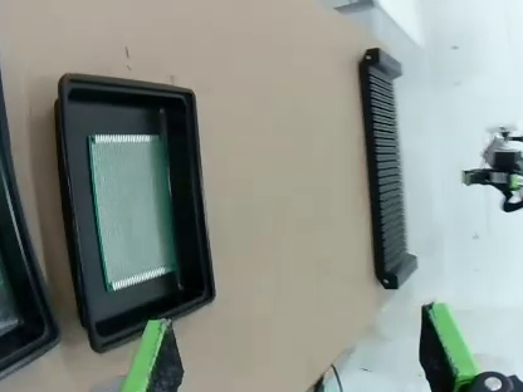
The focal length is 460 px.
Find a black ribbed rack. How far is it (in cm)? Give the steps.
Location: (395, 264)
Endpoints: (378, 50), (397, 286)
Span in the image = √((397 − 378)² + (286 − 50)²) = 237 px
Actual span ≈ 46.5 cm
Distance from the camera = focal length × actual span ÷ span in the image = 460 × 46.5 ÷ 237 = 90.3 cm
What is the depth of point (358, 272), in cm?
78.9
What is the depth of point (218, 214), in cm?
44.7
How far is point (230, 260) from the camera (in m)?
0.459
